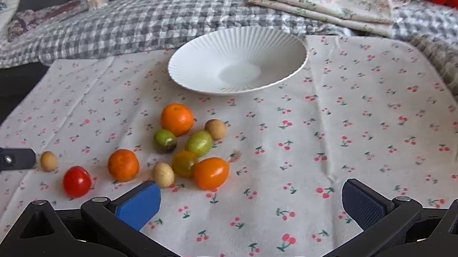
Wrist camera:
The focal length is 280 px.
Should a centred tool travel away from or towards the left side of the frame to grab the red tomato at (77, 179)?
towards

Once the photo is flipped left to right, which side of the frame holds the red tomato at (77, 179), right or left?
right

